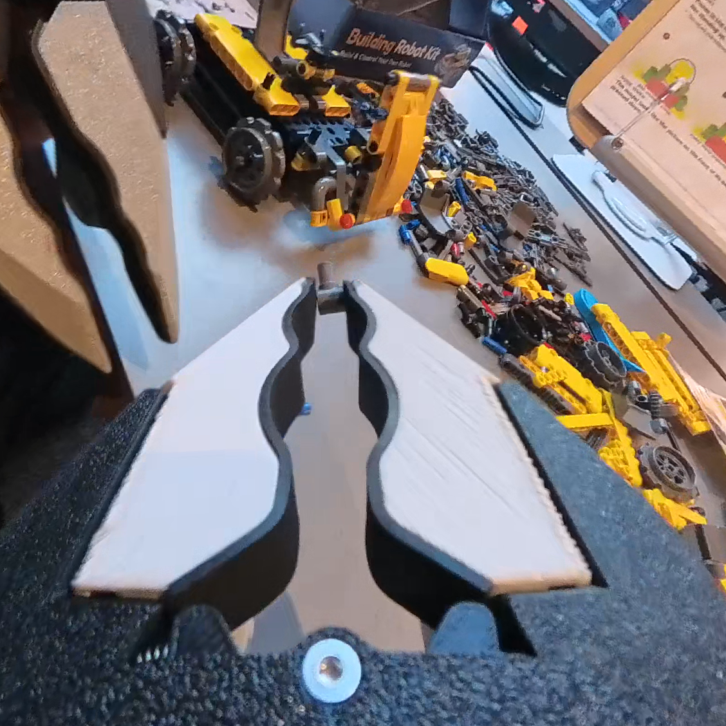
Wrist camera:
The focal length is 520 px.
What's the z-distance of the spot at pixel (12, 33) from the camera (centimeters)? 14.2 centimeters
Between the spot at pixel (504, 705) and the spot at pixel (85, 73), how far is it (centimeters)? 17.1 centimeters
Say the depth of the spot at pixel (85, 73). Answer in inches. 5.5 inches
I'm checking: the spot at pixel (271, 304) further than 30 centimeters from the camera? no
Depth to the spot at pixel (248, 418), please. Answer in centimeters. 8.8 centimeters
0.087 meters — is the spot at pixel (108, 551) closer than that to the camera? yes
